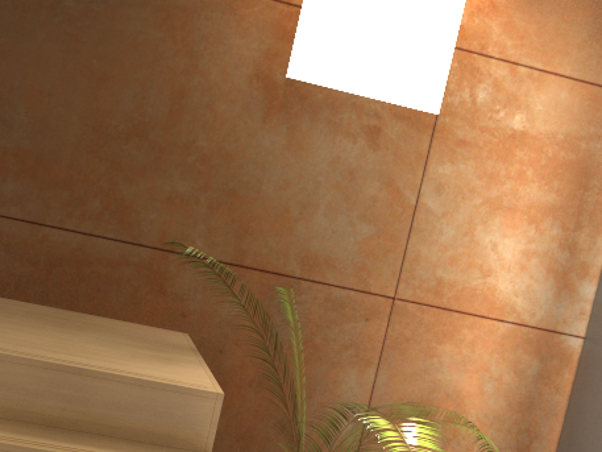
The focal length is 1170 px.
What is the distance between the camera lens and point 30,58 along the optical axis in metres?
4.12

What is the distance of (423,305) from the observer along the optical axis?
4.48 metres

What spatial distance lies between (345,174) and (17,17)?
1.30m

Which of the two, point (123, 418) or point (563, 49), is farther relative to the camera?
point (563, 49)

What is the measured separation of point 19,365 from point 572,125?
2388 mm

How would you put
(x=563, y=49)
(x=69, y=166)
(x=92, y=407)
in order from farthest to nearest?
1. (x=563, y=49)
2. (x=69, y=166)
3. (x=92, y=407)

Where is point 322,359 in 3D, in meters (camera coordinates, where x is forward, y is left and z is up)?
(4.42, -0.08, -0.51)

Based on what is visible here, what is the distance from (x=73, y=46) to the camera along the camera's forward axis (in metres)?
4.14

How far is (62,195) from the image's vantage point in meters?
4.18

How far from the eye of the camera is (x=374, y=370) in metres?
4.46

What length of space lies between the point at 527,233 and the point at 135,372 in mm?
1851

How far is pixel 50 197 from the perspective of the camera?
4.17 meters

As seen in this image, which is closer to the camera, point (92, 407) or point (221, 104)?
point (92, 407)

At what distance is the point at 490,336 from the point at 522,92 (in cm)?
95

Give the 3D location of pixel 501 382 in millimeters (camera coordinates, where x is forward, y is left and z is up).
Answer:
(4572, -788, -618)

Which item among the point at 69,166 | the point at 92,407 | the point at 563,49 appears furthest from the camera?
the point at 563,49

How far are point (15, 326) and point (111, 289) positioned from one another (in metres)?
0.62

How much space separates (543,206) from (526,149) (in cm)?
23

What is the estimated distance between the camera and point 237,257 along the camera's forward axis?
4.32 metres

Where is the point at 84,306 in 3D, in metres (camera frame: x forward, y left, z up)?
(4.23, 0.78, -0.29)

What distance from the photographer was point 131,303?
4258mm

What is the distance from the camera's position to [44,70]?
413cm
